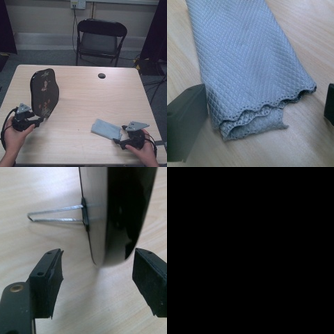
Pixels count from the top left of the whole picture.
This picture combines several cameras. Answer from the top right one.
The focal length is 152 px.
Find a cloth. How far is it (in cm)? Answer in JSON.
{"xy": [244, 52], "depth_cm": 11.5}
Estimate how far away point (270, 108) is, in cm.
9.6
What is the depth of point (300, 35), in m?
0.14
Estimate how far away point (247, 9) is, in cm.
13.7
